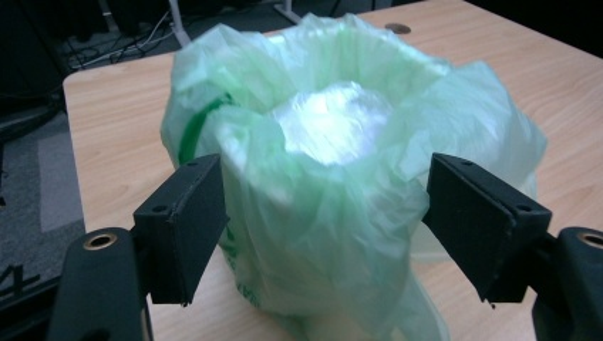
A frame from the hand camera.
Between the spot at pixel 61,240 and the spot at pixel 70,155, the object deeper in the scene is the spot at pixel 70,155.
Between the spot at pixel 17,186 and the spot at pixel 148,127, the object deeper in the scene is the spot at pixel 17,186.
Between the spot at pixel 340,67 and the spot at pixel 76,130, the object deeper in the scene is the spot at pixel 76,130.
